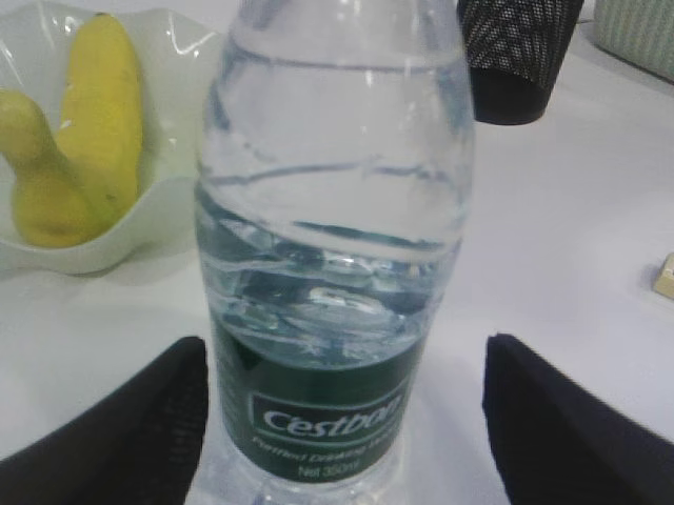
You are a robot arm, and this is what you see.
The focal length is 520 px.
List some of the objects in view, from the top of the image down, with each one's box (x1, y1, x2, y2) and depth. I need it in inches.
1. black mesh pen holder: [457, 0, 583, 125], 13.3 in
2. green basket: [594, 0, 674, 80], 17.8 in
3. white bowl: [0, 2, 223, 274], 12.3 in
4. yellow banana: [0, 15, 142, 247], 7.0 in
5. beige wooden block: [653, 254, 674, 299], 9.7 in

